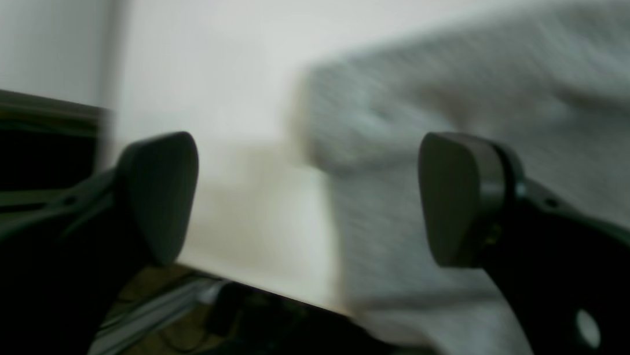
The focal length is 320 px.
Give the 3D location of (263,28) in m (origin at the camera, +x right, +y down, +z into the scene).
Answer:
(-0.036, -0.104, 0.219)

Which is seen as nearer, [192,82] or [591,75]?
[591,75]

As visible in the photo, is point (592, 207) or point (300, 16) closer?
point (592, 207)

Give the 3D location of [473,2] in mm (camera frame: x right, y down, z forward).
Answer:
(85, -94, 167)

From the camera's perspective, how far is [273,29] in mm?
216

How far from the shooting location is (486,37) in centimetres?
16.4

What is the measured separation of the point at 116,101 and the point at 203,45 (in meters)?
0.10

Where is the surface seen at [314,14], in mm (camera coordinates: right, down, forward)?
(0, -107, 205)

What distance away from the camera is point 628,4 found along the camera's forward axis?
13.9cm

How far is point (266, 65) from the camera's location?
21.7cm

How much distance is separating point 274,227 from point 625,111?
0.633 feet

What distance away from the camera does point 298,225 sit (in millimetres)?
205

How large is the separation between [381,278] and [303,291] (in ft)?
0.18

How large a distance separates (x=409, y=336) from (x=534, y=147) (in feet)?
0.39

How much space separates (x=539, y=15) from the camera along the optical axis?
15.4 centimetres

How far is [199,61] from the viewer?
239 mm

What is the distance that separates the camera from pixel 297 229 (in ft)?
0.68

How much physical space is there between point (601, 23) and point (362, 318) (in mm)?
193

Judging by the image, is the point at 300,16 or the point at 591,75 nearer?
the point at 591,75

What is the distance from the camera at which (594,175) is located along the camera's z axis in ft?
0.47

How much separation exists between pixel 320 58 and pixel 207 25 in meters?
0.10
